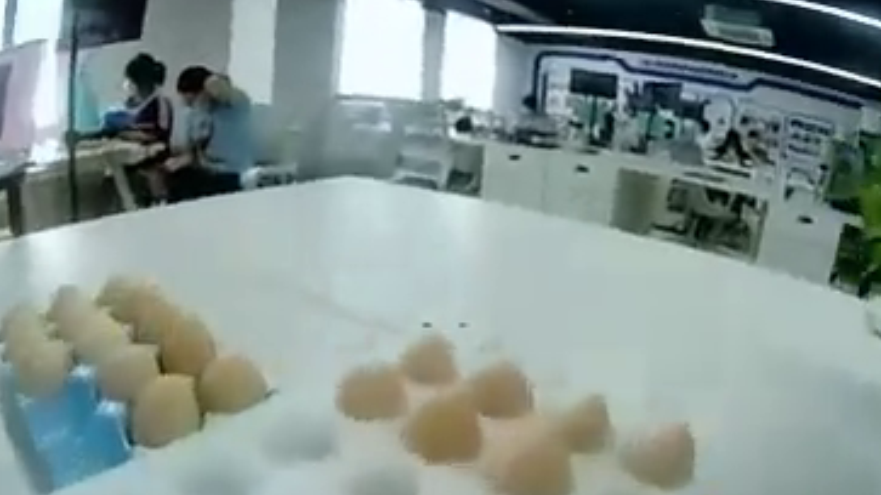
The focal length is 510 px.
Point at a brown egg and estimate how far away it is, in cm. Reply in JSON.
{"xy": [372, 394], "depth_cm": 27.1}
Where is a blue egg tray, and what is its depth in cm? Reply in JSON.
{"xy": [69, 435], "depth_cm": 22.3}
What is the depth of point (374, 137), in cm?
214.2
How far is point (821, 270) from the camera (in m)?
1.905
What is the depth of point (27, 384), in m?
0.242
